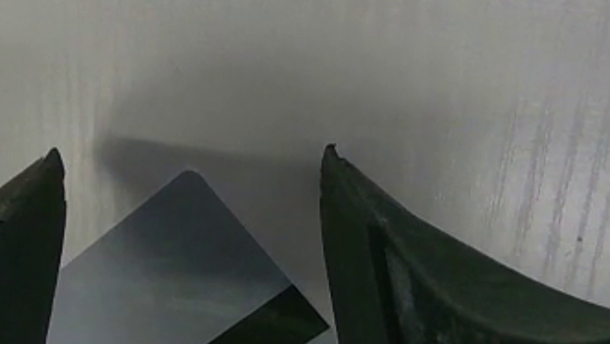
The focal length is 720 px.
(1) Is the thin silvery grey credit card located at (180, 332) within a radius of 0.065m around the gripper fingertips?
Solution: Yes.
